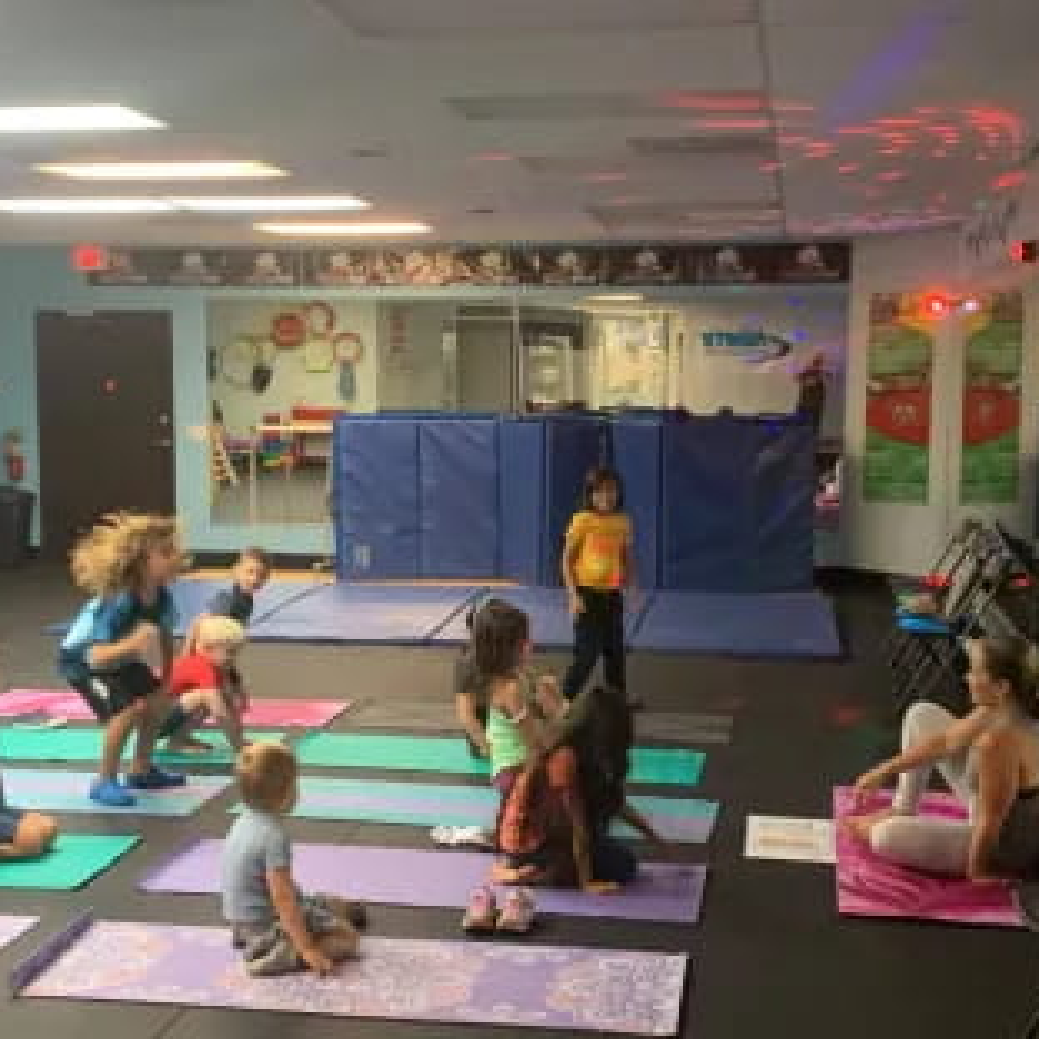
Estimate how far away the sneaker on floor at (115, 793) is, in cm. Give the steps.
Opposite edges: (88, 793), (136, 793)
True size ≈ 21.1 cm
Size in the image = 136 - 88 = 48 px
Focal length ≈ 1740 px
Depth = focal length × true size / size in the image = 1740 × 21.1 / 48 = 764.9 cm
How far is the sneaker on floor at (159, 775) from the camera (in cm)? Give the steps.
Opposite edges: (123, 779), (187, 779)
True size ≈ 28.7 cm
Size in the image = 187 - 123 = 64 px
Depth = focal length × true size / size in the image = 1740 × 28.7 / 64 = 780.3 cm
